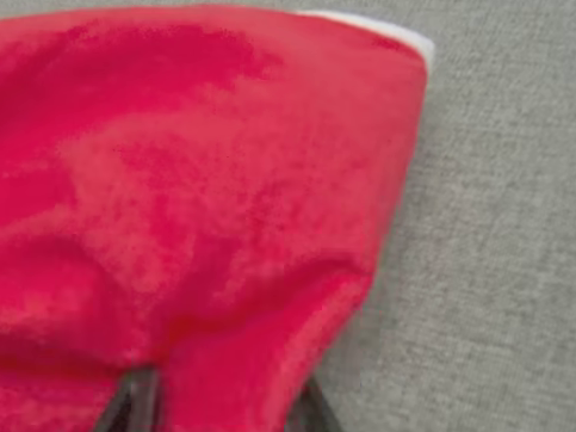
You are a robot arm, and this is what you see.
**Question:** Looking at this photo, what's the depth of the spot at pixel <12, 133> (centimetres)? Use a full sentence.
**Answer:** The spot at pixel <12, 133> has a depth from the camera of 11.1 centimetres.

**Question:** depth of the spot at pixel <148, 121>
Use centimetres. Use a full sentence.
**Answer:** From the viewpoint of this photo, the spot at pixel <148, 121> is 10.4 centimetres away.

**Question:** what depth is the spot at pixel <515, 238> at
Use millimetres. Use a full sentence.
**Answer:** The spot at pixel <515, 238> has a depth from the camera of 117 millimetres.

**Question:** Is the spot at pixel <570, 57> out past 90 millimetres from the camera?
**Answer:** yes

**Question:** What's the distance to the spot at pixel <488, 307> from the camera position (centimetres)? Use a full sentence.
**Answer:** The range from the camera to the spot at pixel <488, 307> is 10.7 centimetres.

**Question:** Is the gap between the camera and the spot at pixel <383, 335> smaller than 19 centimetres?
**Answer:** yes

